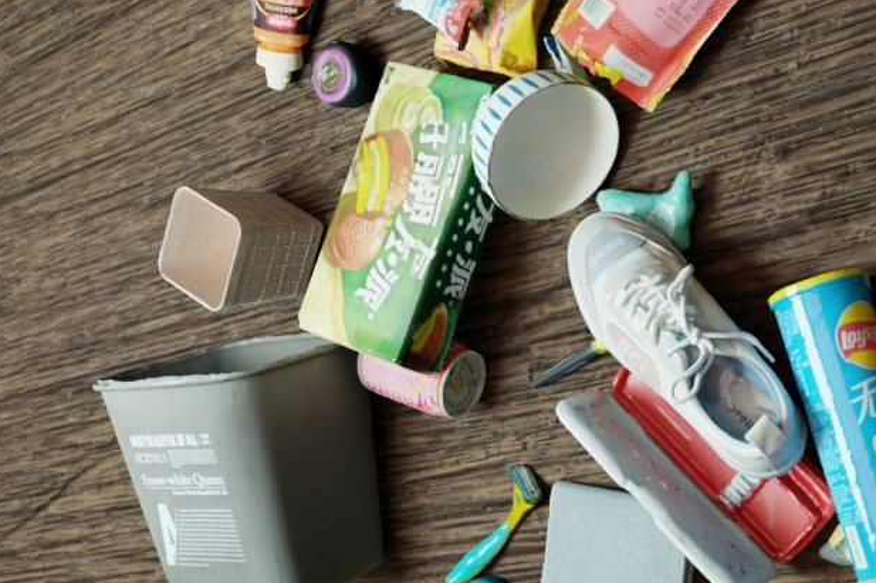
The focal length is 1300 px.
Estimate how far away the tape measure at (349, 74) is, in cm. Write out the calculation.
Edge pixels: (310, 73), (380, 73)
Physical span: about 6.2 cm
Span in pixels = 380 - 310 = 70 px
Depth = focal length * physical span / span in pixels = 1300 * 6.2 / 70 = 115.1 cm
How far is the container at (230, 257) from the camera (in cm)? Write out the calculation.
Edge pixels: (160, 248), (319, 248)
Physical span: about 14.5 cm
Span in pixels = 319 - 160 = 159 px
Depth = focal length * physical span / span in pixels = 1300 * 14.5 / 159 = 118.6 cm
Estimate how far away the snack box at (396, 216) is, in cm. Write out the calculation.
Edge pixels: (457, 76), (367, 354)
Physical span: about 24.1 cm
Span in pixels = sqrt((457 - 367)^2 + (354 - 76)^2) = 292 px
Depth = focal length * physical span / span in pixels = 1300 * 24.1 / 292 = 107.3 cm
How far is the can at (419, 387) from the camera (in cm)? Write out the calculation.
Edge pixels: (361, 382), (486, 365)
Physical span: about 10.9 cm
Span in pixels = sqrt((486 - 361)^2 + (382 - 365)^2) = 126 px
Depth = focal length * physical span / span in pixels = 1300 * 10.9 / 126 = 112.5 cm
